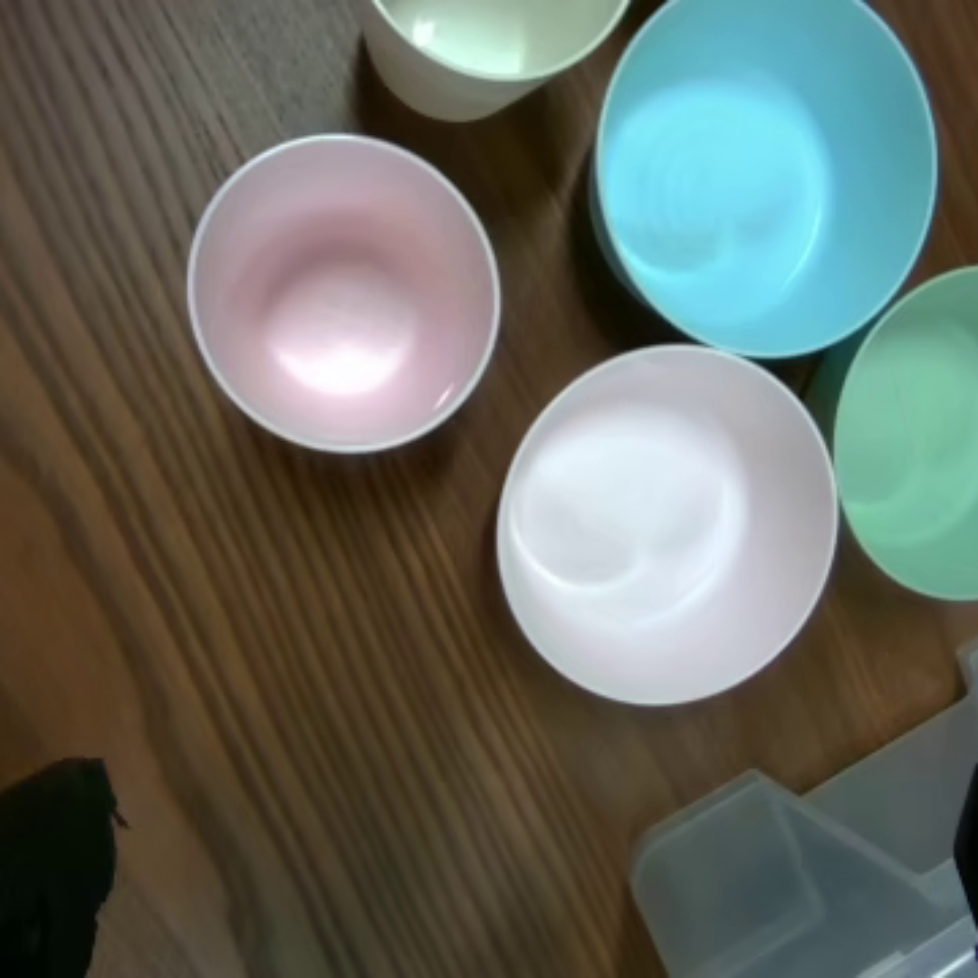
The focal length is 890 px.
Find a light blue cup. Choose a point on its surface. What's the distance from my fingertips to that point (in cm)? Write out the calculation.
Where the fingertips would meet: pixel (533, 803), depth ≈ 9.5 cm
Light blue cup: pixel (767, 153), depth ≈ 32.3 cm
Forward = object depth - fingertip depth = 32.3 - 9.5 = 22.8 cm
Right of the fingertips ≈ 8.4 cm
Down from the fingertips ≈ -15.8 cm
Straight-line distance = √(forward² + right² + down²) = √(22.8² + 8.4² + (-15.8)²) = 29.0 cm
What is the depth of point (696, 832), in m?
0.356
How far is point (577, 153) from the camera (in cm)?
31.0
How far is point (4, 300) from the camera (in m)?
0.273
